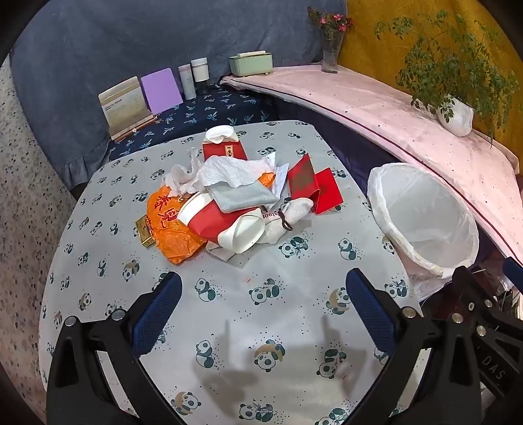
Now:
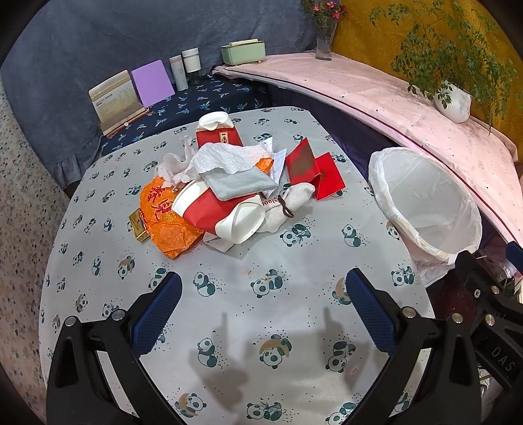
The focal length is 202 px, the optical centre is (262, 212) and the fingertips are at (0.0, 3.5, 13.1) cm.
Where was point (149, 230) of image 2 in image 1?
[154, 237]
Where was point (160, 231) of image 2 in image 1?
[165, 238]
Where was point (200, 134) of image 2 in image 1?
[206, 147]
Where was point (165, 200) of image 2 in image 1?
[171, 208]
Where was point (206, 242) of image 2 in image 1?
[208, 250]
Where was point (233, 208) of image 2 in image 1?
[235, 219]
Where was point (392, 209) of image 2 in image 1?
[388, 224]
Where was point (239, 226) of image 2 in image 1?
[240, 237]
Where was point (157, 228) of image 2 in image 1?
[163, 235]
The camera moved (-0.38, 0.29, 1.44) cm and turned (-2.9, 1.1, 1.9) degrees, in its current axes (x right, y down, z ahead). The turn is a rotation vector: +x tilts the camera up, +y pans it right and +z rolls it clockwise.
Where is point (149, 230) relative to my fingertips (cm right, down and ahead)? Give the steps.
Same point in image 1: (154, 237)
Lens distortion: too large to triangulate
Depth by eye ≈ 24.1 cm
Right of the camera ≈ -15.3 cm
Down from the camera ≈ 2.5 cm
From the fingertips = (right, down, depth) - fingertips = (-15.3, 2.5, 24.1) - (0.0, 3.5, 13.1) = (-15.3, -1.0, 11.0) cm
Would closing now pinch that exact spot? no
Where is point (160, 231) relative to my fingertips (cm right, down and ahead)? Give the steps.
Same point in image 1: (165, 238)
Lens distortion: small
With the camera's turn undone = (165, 238) rotated by (2.9, -1.1, -1.9) degrees = (162, 231)
Disparity in x = 162 - 160 = 2 px, too small to triangulate
Depth by eye ≈ 23.9 cm
Right of the camera ≈ -13.3 cm
Down from the camera ≈ 2.5 cm
From the fingertips = (right, down, depth) - fingertips = (-13.3, 2.5, 23.9) - (0.0, 3.5, 13.1) = (-13.3, -1.0, 10.8) cm
Would closing now pinch that exact spot? no
